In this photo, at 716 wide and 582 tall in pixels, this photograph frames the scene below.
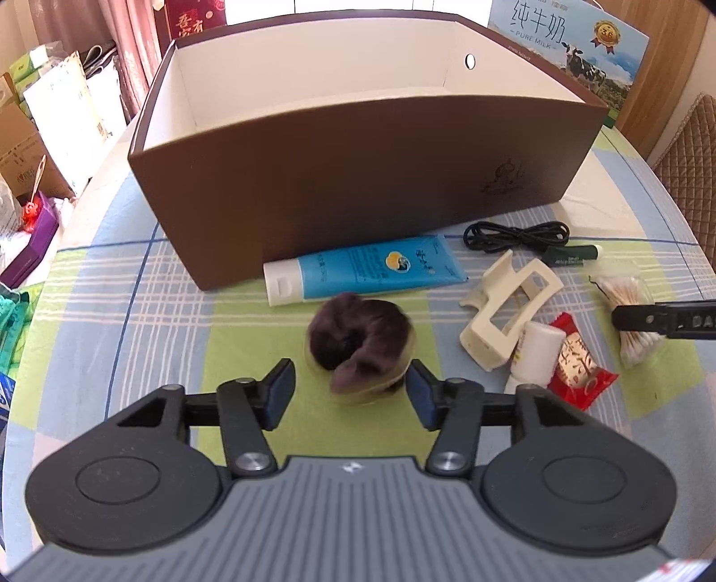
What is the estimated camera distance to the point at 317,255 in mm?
214

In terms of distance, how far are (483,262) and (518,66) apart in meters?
0.226

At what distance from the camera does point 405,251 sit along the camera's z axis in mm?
239

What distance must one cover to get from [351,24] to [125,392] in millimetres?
412

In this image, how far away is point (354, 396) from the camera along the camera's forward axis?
0.138m

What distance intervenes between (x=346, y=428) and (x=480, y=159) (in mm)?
188

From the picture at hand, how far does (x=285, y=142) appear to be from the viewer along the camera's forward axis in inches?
5.70

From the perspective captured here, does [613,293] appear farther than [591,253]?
No

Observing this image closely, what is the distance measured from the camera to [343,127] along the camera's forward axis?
5.84 inches

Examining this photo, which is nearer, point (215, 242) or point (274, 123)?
point (274, 123)

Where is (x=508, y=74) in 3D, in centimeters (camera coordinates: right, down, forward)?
(17.3, -23.1, 28.5)

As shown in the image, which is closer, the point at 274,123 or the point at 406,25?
the point at 274,123

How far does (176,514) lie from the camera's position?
0.135 feet

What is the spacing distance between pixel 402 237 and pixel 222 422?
0.661 feet

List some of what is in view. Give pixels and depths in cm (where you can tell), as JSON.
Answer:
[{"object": "small white bottle", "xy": [534, 353], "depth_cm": 16.3}, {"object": "blue tube", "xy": [372, 269], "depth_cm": 22.2}, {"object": "dark purple scrunchie", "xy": [358, 336], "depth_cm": 15.0}, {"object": "black cable", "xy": [515, 234]}, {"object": "brown box", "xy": [358, 178], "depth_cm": 18.1}, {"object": "red sweet wrapper", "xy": [577, 362], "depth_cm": 16.7}]

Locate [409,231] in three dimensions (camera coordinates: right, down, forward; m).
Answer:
(0.043, -0.040, 0.244)

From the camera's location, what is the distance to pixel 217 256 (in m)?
0.193

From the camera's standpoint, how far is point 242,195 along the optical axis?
0.163 metres
